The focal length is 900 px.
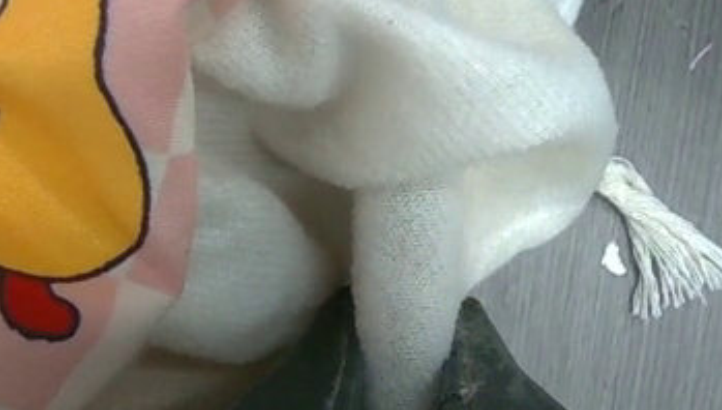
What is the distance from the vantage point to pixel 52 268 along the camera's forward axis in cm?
10.3

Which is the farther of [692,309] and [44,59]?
[692,309]

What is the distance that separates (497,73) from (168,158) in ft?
0.124

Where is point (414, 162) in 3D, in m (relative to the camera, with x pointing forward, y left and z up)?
(0.104, -0.006, 0.005)

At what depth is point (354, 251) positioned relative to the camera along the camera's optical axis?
11.4 cm

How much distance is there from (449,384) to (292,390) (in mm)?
18

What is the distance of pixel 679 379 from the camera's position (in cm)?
26.1

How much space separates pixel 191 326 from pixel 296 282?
15 mm

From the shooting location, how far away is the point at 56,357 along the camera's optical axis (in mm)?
106

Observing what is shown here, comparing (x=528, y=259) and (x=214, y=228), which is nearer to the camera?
(x=214, y=228)

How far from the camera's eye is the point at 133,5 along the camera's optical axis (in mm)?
95

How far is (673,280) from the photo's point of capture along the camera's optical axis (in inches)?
10.23

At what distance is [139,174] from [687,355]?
20.7 centimetres

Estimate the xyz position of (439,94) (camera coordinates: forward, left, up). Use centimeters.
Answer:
(9.9, -0.9, 1.2)

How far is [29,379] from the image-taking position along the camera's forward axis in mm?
107

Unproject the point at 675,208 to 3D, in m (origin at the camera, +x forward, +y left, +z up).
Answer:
(0.259, -0.093, -0.001)

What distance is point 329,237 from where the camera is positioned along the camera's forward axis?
11.8cm

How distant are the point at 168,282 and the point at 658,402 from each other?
0.650ft

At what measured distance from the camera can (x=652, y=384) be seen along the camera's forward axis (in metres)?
0.261

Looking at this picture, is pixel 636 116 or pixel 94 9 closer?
pixel 94 9
